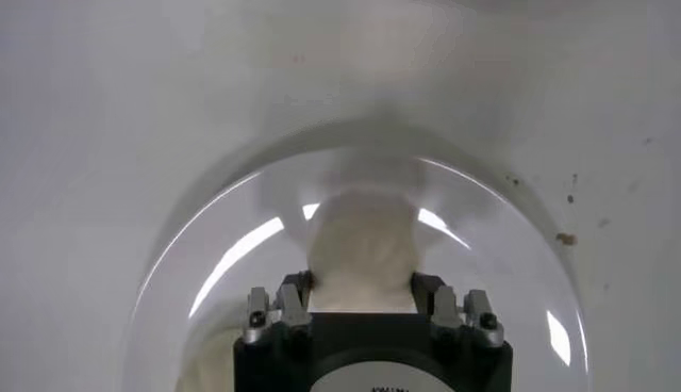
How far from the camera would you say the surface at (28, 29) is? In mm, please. 245 millimetres.
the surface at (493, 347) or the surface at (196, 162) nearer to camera The surface at (493, 347).
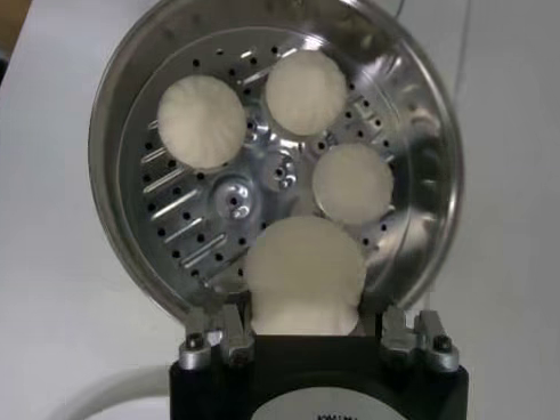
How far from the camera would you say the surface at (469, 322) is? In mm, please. 543 millimetres.
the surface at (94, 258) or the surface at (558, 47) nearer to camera The surface at (94, 258).
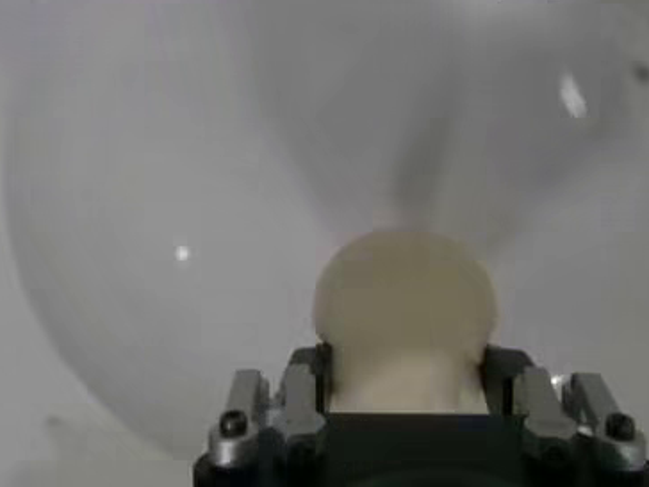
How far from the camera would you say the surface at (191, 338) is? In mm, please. 298 millimetres.
